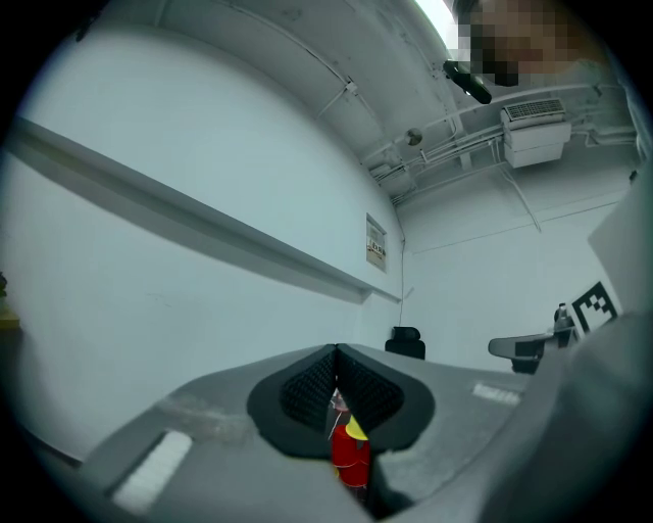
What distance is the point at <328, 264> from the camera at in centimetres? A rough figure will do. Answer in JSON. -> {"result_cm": 96}
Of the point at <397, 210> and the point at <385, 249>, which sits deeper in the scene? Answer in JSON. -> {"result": "point at <397, 210>"}
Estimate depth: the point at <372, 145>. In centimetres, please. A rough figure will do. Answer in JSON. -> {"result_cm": 160}
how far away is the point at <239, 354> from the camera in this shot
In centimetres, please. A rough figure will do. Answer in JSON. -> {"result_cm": 62}
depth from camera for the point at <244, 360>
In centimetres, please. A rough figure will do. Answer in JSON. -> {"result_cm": 63}
